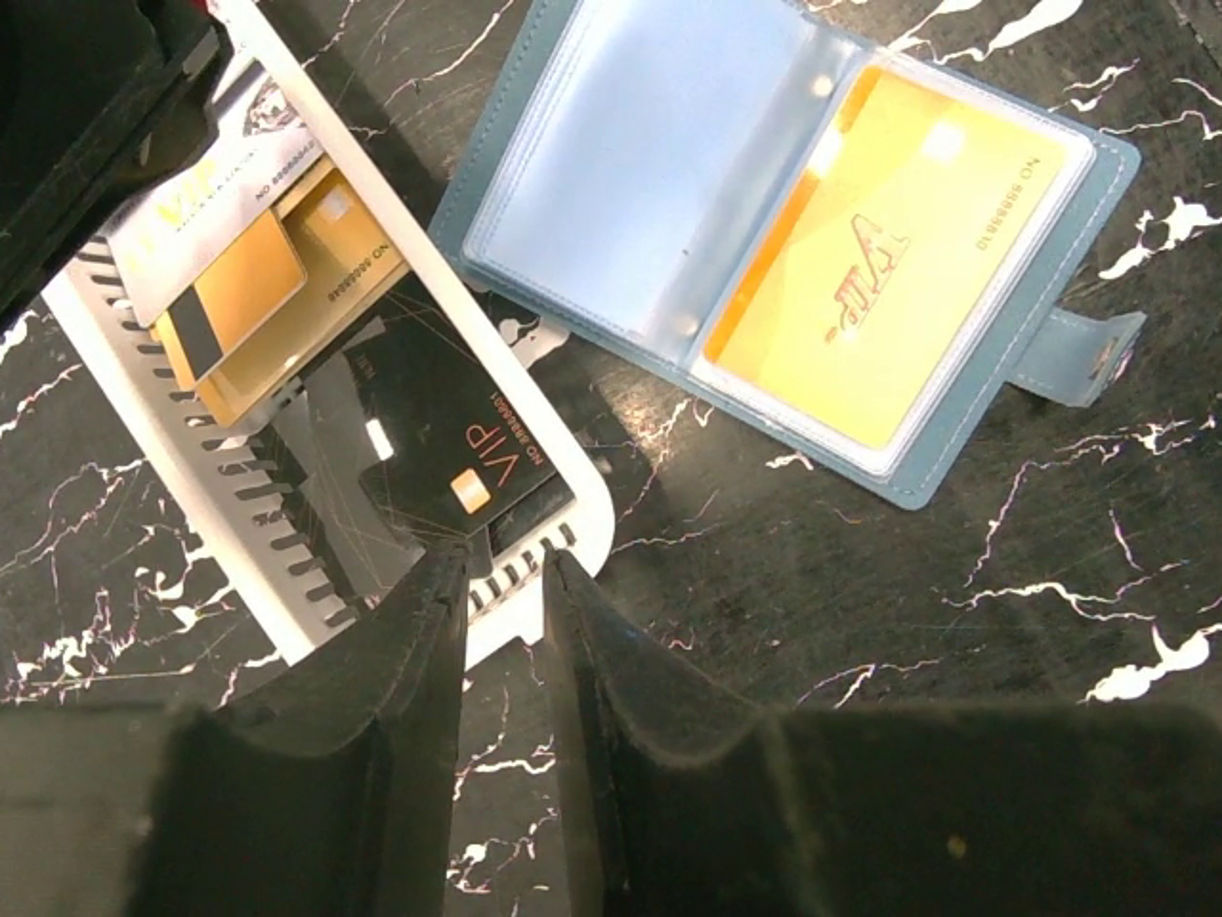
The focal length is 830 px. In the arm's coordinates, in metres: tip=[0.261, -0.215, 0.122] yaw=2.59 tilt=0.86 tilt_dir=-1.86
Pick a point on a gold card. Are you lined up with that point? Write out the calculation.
Gold card: at (925, 182)
Where the gripper would land if lowered vertically: (580, 521)
Offset right in the image ~ 0.084 m
Offset up in the image ~ 0.087 m
Image right, in the arm's axes = (cos(yaw), sin(yaw)) = (cos(2.59), sin(2.59)) = (-0.852, 0.524)
Image up, in the arm's axes = (-sin(yaw), cos(yaw)) = (-0.524, -0.852)
Move = offset right * image right + offset up * image up = 0.084 * (-0.852, 0.524) + 0.087 * (-0.524, -0.852) = (-0.117, -0.030) m
Target = tip + move = (0.261, -0.215) + (-0.117, -0.030) = (0.144, -0.245) m
Length of the move = sqrt((-0.117)**2 + (-0.030)**2) = 0.121 m
Lined up (within 0.02 m)? 0.121 >= 0.02, so no
